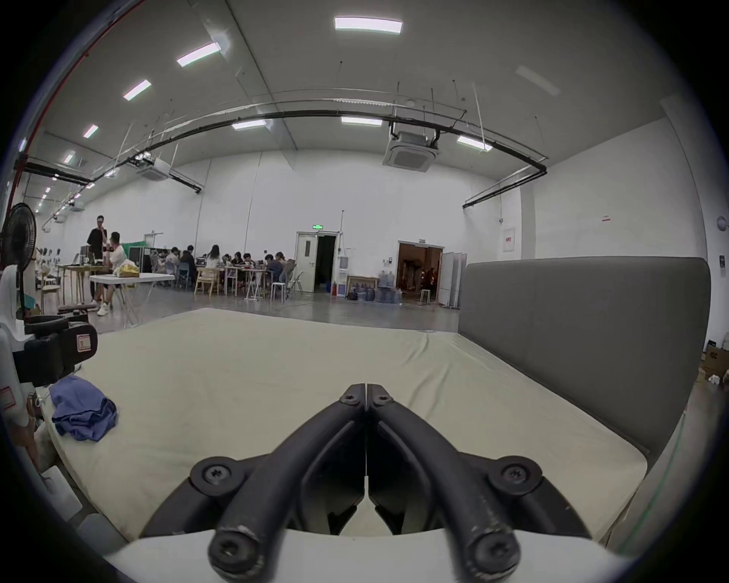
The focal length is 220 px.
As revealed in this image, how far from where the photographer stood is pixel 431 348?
42.73 inches

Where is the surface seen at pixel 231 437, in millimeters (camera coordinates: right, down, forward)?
(-283, 310, 333)

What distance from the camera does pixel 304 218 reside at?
6971 mm

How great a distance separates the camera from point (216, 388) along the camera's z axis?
1.625ft

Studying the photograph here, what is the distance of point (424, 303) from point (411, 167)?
4591 mm

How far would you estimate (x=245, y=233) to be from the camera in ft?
22.442

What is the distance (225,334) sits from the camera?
37.30 inches

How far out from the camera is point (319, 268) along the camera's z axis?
7.462 metres

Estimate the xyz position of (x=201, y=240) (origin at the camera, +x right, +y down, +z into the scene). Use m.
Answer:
(-6.362, -1.978, 6.698)

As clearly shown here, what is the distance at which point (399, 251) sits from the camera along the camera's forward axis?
767.8 cm

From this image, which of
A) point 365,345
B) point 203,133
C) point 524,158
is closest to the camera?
point 365,345

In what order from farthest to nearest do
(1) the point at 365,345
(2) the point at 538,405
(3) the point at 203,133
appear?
(3) the point at 203,133 > (1) the point at 365,345 > (2) the point at 538,405

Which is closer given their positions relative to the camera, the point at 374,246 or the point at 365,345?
the point at 365,345

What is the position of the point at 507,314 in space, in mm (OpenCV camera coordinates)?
(706, 115, 916)

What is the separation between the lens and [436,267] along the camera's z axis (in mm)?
7915

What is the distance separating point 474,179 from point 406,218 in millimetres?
3407

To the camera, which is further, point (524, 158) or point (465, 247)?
point (465, 247)

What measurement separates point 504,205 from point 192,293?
1088.8 centimetres

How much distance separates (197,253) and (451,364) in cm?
924.6

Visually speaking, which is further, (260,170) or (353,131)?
(260,170)

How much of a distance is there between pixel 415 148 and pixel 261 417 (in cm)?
442.3

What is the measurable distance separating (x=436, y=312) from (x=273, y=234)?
19.322 ft

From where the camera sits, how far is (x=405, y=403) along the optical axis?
1.866ft
